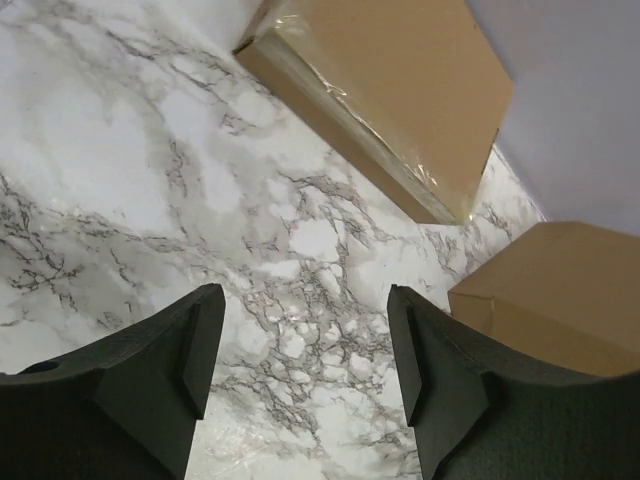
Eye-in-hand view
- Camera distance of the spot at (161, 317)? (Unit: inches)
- 4.2 inches
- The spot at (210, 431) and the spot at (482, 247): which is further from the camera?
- The spot at (482, 247)
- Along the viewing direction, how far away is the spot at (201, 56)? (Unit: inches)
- 11.4 inches
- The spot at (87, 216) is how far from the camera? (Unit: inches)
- 10.0 inches
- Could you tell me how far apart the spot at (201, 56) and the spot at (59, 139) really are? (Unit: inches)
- 4.6 inches
